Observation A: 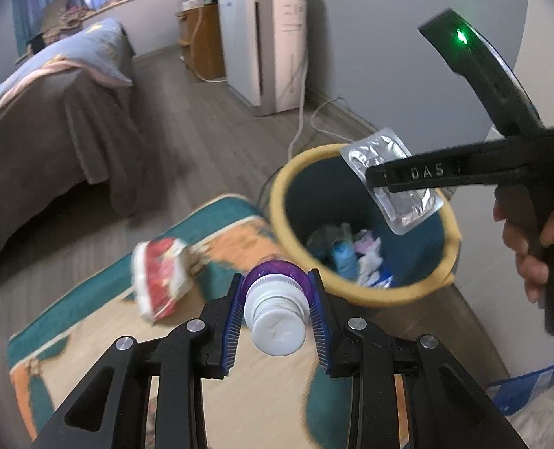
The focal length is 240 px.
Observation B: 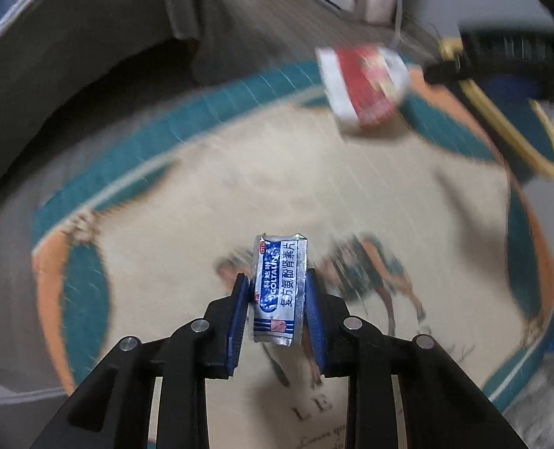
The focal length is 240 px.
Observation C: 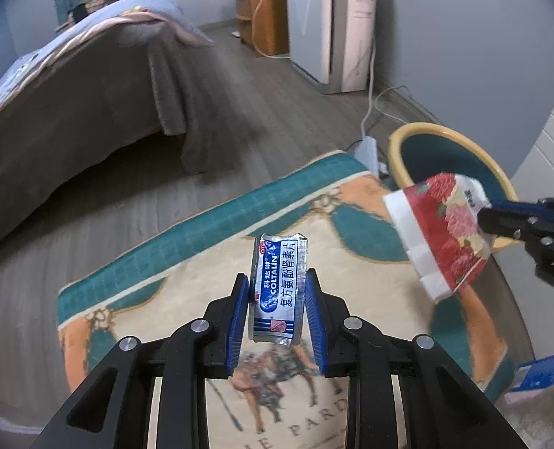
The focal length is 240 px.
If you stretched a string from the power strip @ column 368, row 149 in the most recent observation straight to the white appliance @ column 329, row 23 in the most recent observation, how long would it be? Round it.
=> 54 centimetres
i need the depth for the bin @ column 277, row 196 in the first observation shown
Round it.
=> 29 centimetres
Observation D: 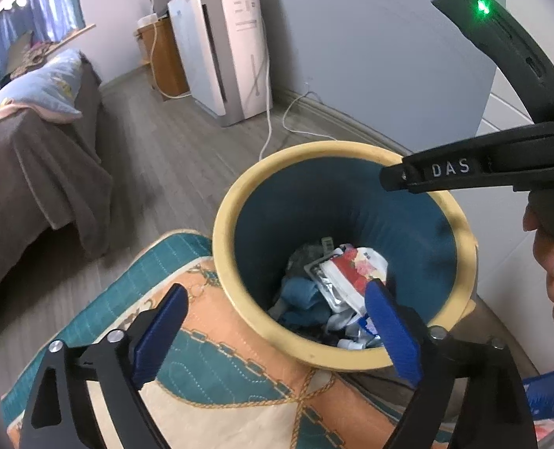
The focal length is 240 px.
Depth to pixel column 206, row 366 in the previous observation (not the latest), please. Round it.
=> 6 centimetres
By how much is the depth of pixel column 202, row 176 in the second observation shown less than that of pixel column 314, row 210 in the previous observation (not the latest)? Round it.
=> 11 centimetres
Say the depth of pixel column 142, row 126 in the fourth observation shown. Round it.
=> 100 centimetres
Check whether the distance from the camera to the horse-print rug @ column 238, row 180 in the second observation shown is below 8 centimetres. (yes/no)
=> No
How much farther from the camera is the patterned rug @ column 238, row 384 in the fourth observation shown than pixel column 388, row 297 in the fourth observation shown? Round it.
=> 6 centimetres
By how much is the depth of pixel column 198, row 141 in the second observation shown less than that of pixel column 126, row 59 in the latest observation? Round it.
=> 171 centimetres
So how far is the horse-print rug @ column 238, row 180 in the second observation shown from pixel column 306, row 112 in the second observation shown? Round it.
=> 8 centimetres
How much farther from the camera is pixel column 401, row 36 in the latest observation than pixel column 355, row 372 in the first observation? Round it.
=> 31 centimetres
